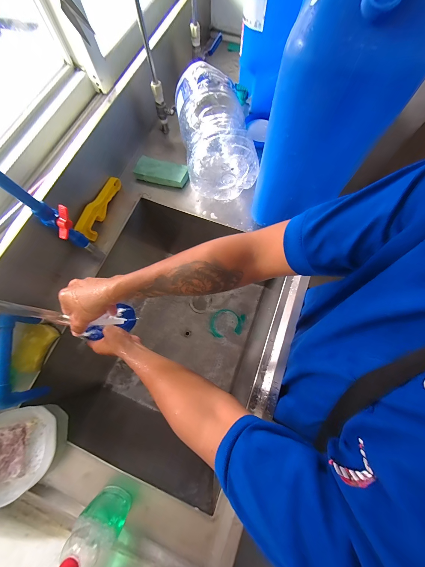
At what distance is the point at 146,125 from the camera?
68.8 cm

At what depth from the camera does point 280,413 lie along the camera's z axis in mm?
420

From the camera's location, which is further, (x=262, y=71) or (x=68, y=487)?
(x=262, y=71)

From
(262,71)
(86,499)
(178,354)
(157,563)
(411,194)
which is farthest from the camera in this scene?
(178,354)

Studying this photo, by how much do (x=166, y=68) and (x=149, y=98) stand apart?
0.203m

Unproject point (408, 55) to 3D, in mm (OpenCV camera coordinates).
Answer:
(207, -241, 223)

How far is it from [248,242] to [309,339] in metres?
0.182

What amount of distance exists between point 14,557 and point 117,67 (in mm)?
1003

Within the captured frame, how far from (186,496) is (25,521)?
0.289 metres

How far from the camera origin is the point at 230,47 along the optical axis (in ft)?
2.632

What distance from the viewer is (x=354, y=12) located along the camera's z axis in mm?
211

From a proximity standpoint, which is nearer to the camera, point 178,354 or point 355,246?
point 355,246

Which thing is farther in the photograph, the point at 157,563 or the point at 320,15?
the point at 157,563

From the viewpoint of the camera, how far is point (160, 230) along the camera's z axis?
32.19 inches

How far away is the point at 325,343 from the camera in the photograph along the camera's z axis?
280 mm

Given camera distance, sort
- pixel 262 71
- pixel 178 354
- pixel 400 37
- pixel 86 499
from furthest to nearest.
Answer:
pixel 178 354, pixel 262 71, pixel 86 499, pixel 400 37

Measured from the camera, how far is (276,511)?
0.582 ft

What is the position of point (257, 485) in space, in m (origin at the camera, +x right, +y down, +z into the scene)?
(0.041, 0.186, 0.194)

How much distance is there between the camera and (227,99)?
1.664ft

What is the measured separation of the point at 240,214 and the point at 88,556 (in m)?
0.724

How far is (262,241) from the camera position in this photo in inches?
10.73

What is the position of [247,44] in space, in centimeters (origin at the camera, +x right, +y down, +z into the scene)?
(9.0, -62.0, 54.7)

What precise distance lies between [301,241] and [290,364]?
0.272 meters
